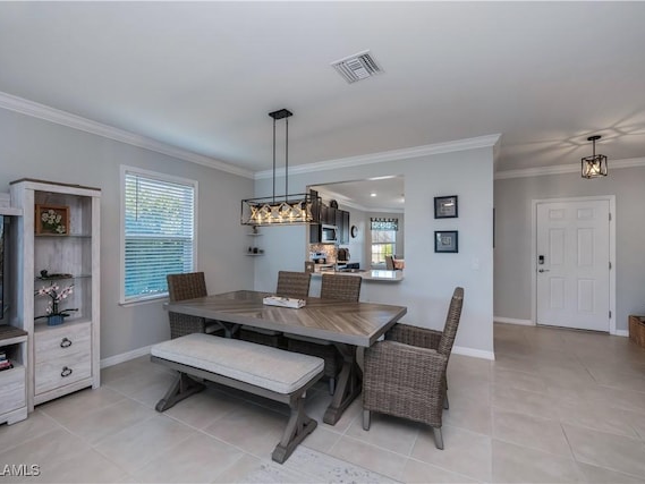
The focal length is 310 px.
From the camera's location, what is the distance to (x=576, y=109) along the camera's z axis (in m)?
2.89

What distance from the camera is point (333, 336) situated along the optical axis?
2154mm

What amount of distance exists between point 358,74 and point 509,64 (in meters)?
1.05

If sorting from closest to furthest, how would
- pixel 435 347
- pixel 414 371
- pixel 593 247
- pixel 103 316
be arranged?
pixel 414 371 → pixel 435 347 → pixel 103 316 → pixel 593 247

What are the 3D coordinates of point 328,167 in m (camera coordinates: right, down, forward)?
(0.09, -1.13, 4.75)

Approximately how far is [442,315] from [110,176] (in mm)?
4226

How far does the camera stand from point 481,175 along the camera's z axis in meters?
3.74

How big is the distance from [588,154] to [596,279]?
1.97 m

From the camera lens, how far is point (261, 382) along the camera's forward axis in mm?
2057

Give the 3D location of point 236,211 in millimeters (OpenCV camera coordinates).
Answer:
(-1392, -494, 5083)

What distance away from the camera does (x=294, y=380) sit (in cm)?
201

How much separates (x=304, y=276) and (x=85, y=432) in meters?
2.30

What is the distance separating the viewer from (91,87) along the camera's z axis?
2.56 m

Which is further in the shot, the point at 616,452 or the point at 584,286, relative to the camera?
the point at 584,286

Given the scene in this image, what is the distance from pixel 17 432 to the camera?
7.36 feet

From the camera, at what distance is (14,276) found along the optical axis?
2.58 metres

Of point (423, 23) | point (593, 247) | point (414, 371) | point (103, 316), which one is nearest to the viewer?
point (423, 23)

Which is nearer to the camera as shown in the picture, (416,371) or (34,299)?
(416,371)

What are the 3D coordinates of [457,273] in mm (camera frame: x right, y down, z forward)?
(1676, 395, 3879)

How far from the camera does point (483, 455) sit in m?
2.01

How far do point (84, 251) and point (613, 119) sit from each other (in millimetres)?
5414

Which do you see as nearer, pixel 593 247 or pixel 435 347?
pixel 435 347

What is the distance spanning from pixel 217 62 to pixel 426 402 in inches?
108
